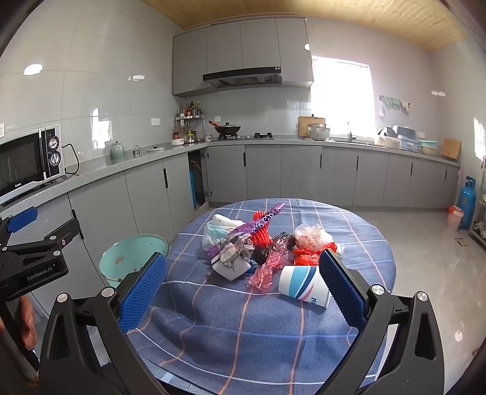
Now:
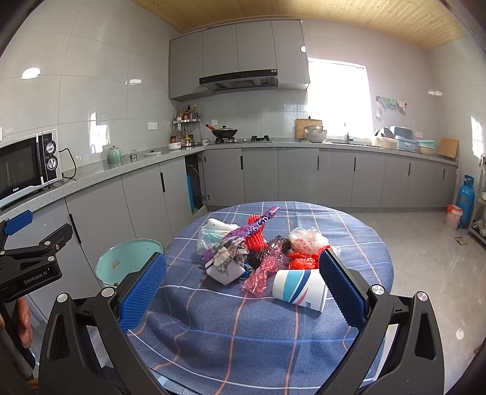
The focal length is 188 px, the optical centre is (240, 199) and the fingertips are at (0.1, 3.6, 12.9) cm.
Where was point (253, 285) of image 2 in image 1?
[258, 281]
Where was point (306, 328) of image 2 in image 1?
[311, 323]
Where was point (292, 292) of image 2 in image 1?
[298, 287]
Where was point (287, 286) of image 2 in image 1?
[293, 282]
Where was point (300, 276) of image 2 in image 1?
[306, 272]
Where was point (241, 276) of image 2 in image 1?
[247, 271]
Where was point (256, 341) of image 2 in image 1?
[263, 336]
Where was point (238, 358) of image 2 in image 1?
[244, 354]
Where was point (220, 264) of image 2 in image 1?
[227, 259]
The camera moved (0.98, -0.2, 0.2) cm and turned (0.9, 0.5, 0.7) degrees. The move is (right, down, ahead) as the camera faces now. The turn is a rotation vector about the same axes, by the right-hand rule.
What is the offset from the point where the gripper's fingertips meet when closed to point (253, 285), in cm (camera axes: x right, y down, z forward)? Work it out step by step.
Match in image 1: (258, 281)
Lens distortion: small
Without the rotation = (258, 281) rotated by (-0.9, -0.5, -0.7) degrees = (257, 284)
Disparity in x = 257 - 253 = 4 px, too small to triangulate
Depth by eye ≈ 31.4 cm
Right of the camera ≈ 2.3 cm
Down from the camera ≈ 15.6 cm
Offset = (right, down, depth) - fingertips = (2.3, 15.6, 31.4) - (0.1, 3.6, 12.9) = (2.2, 12.0, 18.5) cm
Would closing now pinch that exact spot? no
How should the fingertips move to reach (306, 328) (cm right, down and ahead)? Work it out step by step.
Match in image 1: (311, 323)
Lens distortion: too large to triangulate
Depth by eye ≈ 21.4 cm
Right of the camera ≈ 9.6 cm
Down from the camera ≈ 18.8 cm
Offset = (right, down, depth) - fingertips = (9.6, 18.8, 21.4) - (0.1, 3.6, 12.9) = (9.5, 15.2, 8.5) cm
Would closing now pinch that exact spot? no
